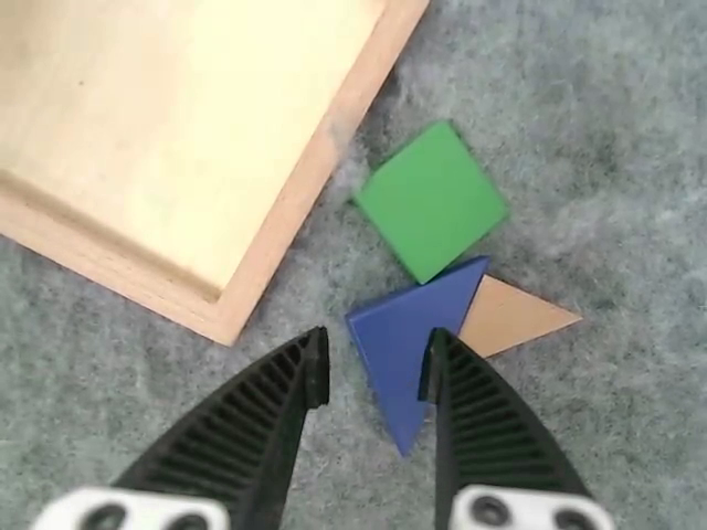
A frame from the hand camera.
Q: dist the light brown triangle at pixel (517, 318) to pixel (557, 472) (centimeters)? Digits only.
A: 7.8
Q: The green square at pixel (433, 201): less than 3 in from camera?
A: No
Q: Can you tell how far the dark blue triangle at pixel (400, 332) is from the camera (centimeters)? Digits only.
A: 15.3
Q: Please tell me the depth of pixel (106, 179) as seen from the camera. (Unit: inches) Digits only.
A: 5.8
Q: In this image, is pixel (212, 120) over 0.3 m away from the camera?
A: No
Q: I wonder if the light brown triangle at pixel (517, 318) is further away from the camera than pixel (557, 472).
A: Yes
